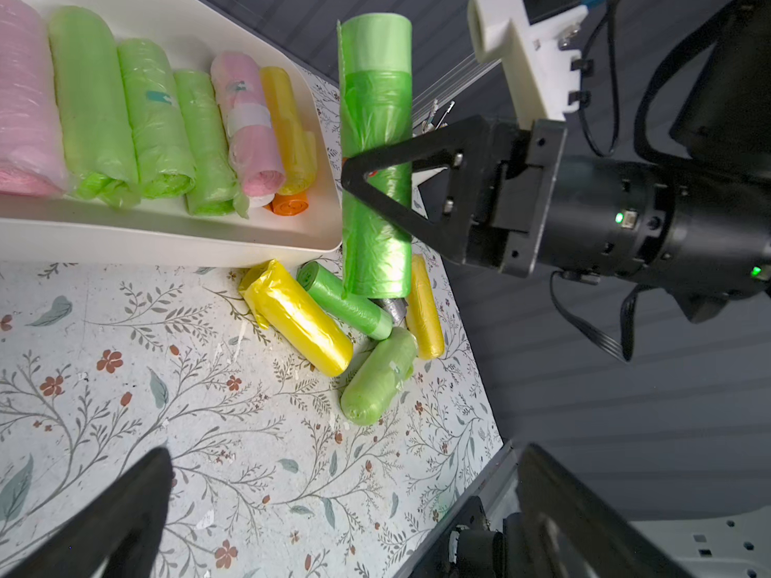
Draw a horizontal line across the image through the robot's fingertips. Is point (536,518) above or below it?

Below.

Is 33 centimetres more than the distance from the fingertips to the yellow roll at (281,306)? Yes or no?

Yes.

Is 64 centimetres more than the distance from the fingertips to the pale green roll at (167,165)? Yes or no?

Yes.

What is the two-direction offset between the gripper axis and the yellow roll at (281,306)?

Left by 5.9 centimetres and down by 10.3 centimetres.

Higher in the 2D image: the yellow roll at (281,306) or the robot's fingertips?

The yellow roll at (281,306).

